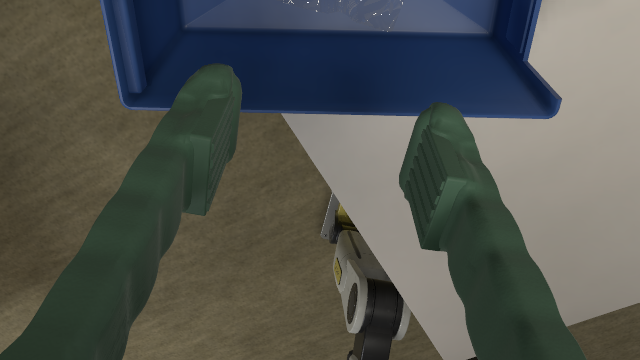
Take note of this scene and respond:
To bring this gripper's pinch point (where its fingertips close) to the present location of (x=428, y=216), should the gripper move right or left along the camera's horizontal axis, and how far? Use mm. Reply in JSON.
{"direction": "right", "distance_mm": 29}

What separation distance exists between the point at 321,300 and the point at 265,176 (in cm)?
44.7

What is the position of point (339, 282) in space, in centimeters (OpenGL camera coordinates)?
(3.7, -19.4, -102.4)

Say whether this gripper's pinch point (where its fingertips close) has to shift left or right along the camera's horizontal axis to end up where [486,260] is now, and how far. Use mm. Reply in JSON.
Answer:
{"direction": "right", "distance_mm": 36}

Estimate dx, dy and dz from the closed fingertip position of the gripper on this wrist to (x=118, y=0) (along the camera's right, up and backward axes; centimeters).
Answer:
(-10.1, 7.4, -9.2)

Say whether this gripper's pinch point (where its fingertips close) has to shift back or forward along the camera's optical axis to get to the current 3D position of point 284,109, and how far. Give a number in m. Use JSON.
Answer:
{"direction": "forward", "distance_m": 0.115}

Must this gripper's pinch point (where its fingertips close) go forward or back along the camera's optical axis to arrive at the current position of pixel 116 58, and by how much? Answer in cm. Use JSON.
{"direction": "forward", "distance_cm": 10.1}

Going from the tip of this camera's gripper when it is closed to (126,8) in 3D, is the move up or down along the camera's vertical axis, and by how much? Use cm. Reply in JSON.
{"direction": "up", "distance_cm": 7.0}

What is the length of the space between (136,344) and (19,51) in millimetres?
945

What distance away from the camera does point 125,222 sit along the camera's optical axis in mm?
106

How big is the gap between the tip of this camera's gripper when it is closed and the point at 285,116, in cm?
25.9

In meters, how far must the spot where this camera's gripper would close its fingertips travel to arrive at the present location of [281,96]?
0.13

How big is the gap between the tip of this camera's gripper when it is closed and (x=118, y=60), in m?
0.15

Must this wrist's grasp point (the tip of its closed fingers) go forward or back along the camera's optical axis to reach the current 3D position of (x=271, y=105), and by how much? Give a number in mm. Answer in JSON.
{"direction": "forward", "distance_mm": 118}

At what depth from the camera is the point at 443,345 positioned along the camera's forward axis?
574 millimetres

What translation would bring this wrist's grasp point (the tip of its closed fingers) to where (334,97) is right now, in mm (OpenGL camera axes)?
(7, 31, -127)

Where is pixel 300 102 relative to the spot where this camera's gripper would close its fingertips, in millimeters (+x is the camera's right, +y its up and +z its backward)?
(-12, 27, -121)

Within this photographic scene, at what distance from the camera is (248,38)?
1.244ft

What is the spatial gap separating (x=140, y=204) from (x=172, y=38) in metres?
0.28

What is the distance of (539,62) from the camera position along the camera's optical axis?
40.4 cm
